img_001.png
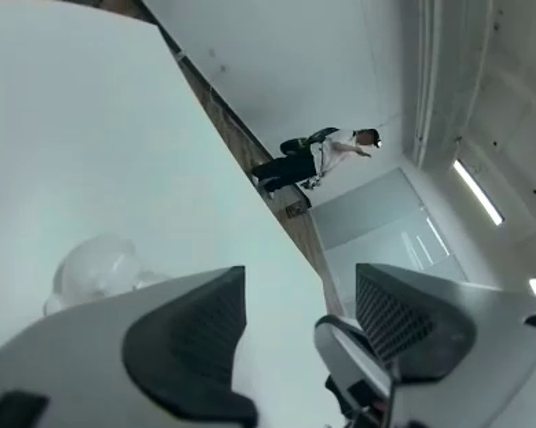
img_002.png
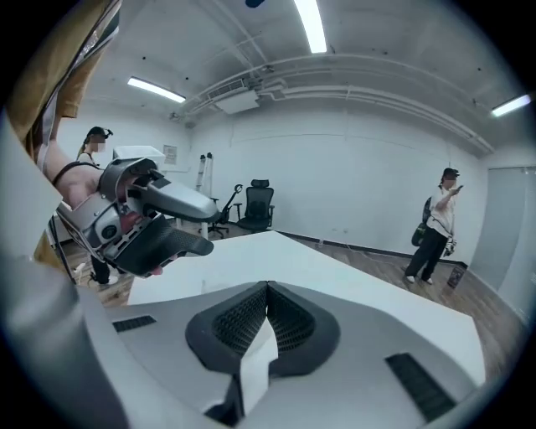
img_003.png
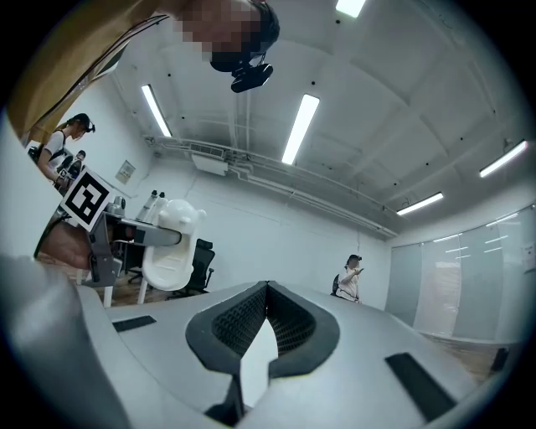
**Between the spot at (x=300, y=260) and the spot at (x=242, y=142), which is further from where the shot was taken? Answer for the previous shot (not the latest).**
spot at (x=242, y=142)

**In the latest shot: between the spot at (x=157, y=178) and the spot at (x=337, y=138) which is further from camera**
spot at (x=157, y=178)

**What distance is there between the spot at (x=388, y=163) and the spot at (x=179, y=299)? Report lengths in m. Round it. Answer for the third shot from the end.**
5.0

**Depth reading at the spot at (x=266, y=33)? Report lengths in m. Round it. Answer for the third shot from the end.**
1.7

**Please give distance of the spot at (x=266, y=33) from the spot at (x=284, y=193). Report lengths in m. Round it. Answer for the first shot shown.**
2.4

